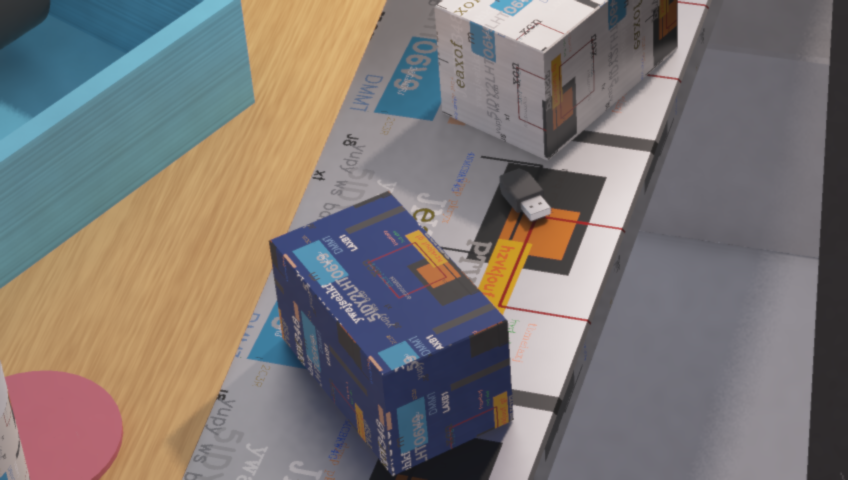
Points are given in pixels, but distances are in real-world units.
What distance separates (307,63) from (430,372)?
33.3 centimetres

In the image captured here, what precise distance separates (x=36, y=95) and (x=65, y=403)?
0.260 m

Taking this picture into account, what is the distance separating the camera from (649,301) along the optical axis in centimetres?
244.8

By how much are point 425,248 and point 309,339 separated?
7.5 centimetres

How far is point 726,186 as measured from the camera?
2.450 metres

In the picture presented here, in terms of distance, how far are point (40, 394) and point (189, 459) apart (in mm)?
91

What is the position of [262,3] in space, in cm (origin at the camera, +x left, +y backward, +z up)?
(9.7, -147.8, 14.3)

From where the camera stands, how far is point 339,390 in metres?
1.201

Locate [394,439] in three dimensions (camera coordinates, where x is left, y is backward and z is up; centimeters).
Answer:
(1.4, -116.3, -9.5)

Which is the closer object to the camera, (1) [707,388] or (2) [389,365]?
(2) [389,365]

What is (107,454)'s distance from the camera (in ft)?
3.918

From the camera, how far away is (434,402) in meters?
1.162

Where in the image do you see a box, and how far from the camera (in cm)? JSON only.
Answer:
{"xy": [393, 331], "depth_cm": 115.5}

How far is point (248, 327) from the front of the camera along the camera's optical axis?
126.4 centimetres

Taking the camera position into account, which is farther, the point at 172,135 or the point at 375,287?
the point at 172,135

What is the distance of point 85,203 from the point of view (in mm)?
1323

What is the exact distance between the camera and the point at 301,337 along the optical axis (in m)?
1.224
